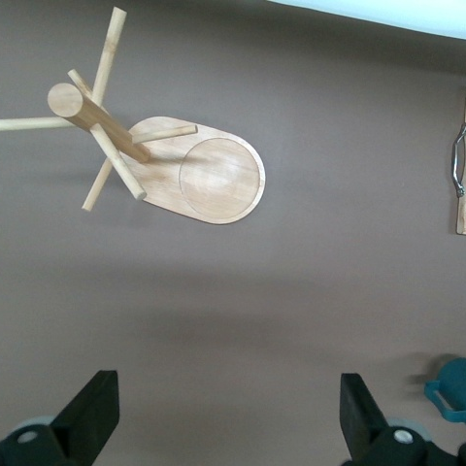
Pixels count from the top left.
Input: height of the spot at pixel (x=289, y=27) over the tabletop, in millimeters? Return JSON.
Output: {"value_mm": 0}
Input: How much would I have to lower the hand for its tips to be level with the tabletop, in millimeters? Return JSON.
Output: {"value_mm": 420}
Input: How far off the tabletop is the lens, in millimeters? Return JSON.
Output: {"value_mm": 578}
